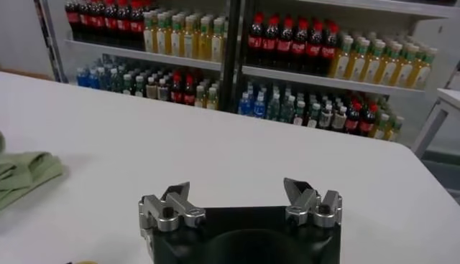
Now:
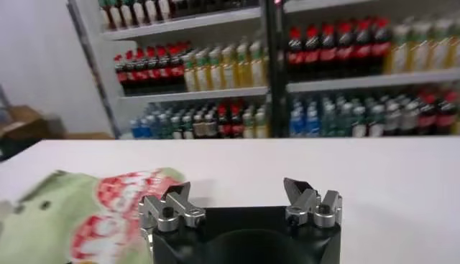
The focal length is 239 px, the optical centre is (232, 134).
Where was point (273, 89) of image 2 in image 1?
[228, 67]
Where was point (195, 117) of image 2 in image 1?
[148, 79]
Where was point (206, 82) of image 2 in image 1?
[165, 45]
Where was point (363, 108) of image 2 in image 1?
[304, 103]
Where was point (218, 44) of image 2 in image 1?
[184, 10]
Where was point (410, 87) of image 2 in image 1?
[346, 93]
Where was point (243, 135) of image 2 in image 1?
[193, 107]
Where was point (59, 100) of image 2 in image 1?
out of view
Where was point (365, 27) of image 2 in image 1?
[320, 29]
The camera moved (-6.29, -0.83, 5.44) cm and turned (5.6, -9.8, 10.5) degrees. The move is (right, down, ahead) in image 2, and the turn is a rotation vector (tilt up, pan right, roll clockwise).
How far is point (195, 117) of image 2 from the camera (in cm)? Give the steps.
Match in image 1: (148, 79)
Lens distortion: small
Corrected for the turn = (148, 79) rotated by (-5.6, 9.8, -10.5) degrees = (186, 117)
Shift in x = 186 − 195 = -9 px, too small to triangulate
Estimated depth ≈ 136.6 cm
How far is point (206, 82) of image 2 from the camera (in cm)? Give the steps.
Match in image 1: (165, 45)
Lens distortion: small
Corrected for the turn = (165, 45) rotated by (-5.6, 9.8, -10.5) degrees = (197, 82)
Shift in x = 197 − 206 = -9 px, too small to triangulate
Estimated depth ≈ 126.8 cm
